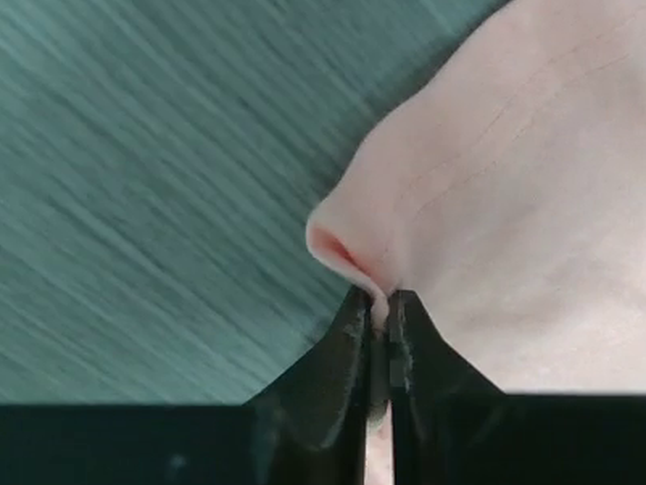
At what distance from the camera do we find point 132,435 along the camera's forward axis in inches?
1.36

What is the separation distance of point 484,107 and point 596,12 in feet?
0.10

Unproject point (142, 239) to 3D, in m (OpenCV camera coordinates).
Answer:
(-0.039, -0.001, 0.142)

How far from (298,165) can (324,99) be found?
1.5 centimetres

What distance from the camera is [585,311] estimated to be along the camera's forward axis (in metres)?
0.16

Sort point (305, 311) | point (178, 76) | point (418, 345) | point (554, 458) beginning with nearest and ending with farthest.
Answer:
point (554, 458)
point (418, 345)
point (178, 76)
point (305, 311)

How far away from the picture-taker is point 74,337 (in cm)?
15.0

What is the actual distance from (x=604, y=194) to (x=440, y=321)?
50 mm

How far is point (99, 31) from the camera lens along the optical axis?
126mm

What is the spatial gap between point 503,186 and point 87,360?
4.09 inches

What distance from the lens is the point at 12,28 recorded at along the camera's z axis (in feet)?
0.41

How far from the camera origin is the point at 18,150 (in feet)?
0.44

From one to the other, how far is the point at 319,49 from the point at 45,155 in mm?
59

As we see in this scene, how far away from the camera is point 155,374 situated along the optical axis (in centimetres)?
15.5

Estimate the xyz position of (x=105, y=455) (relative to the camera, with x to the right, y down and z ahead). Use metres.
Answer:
(-0.011, 0.011, 0.034)

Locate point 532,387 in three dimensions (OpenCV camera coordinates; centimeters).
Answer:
(5.6, 3.9, 16.4)

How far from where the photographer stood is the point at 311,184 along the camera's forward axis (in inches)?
5.51

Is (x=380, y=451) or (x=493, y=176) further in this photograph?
(x=380, y=451)

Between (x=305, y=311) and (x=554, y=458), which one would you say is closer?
(x=554, y=458)

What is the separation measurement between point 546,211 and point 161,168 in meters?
0.09

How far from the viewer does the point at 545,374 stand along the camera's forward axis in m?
0.16

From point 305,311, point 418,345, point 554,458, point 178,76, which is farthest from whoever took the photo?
point 305,311

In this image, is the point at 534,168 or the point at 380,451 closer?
the point at 534,168
